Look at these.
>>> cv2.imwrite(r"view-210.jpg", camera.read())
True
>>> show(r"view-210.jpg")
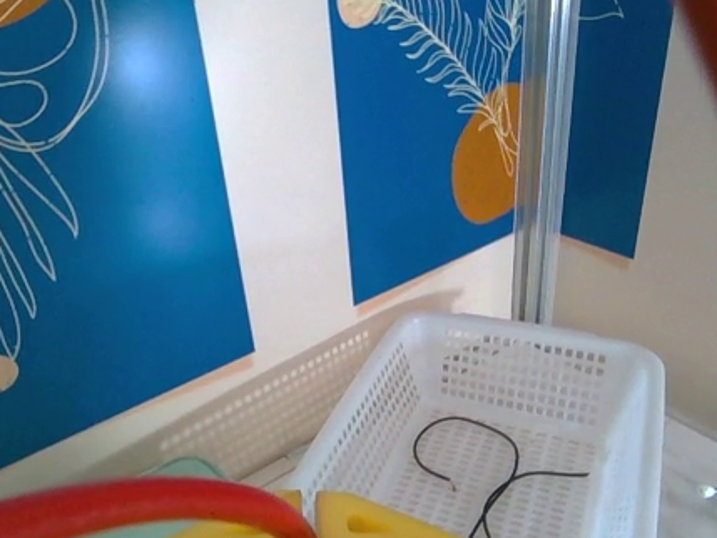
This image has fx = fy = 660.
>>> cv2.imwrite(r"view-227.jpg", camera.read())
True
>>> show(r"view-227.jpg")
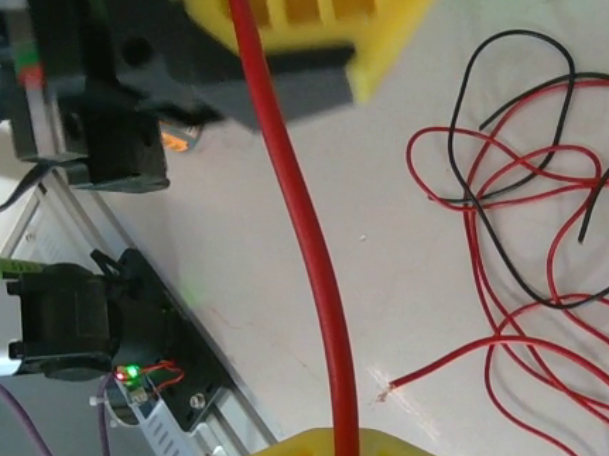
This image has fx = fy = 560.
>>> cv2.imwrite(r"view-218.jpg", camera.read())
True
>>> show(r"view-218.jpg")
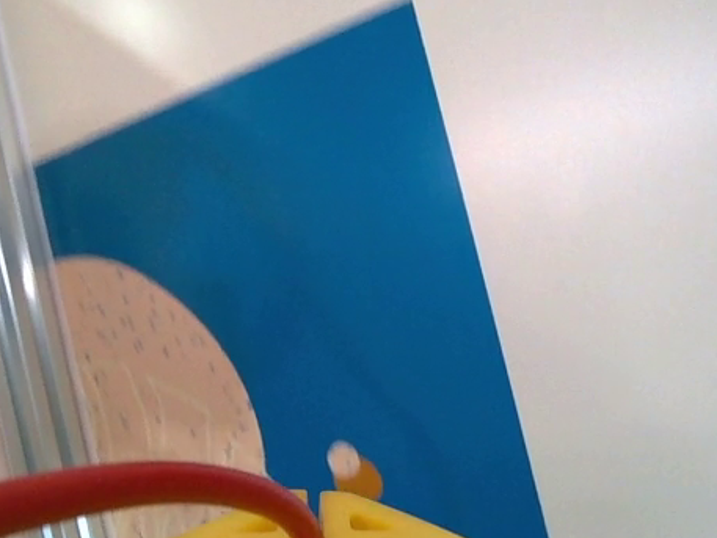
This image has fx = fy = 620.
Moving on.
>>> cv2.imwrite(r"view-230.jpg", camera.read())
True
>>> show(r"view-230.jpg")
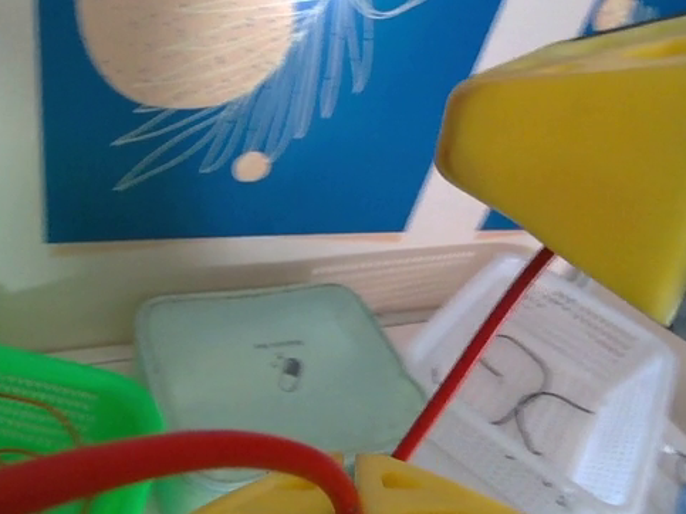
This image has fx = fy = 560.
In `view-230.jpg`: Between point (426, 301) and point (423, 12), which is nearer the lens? Point (423, 12).
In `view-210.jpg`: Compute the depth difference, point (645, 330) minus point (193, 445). 0.143 meters.
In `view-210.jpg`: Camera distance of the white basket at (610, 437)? 0.671 meters.
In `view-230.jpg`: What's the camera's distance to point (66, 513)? 0.452 meters.
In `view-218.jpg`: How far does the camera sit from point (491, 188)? 0.285 meters.
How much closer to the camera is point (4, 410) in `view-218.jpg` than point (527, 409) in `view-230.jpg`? 0.366 meters.
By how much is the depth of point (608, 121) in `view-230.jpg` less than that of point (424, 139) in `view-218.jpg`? 0.222 meters.
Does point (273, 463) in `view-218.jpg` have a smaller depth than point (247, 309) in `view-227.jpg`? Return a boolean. True
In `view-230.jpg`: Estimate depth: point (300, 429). 0.488 meters.
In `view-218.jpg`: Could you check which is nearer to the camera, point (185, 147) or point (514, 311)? Point (514, 311).
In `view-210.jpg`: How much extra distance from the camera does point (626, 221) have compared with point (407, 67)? 0.113 meters.
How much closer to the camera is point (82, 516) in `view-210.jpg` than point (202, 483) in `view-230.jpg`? 0.373 meters.
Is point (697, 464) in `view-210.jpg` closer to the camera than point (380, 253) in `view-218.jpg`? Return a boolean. False
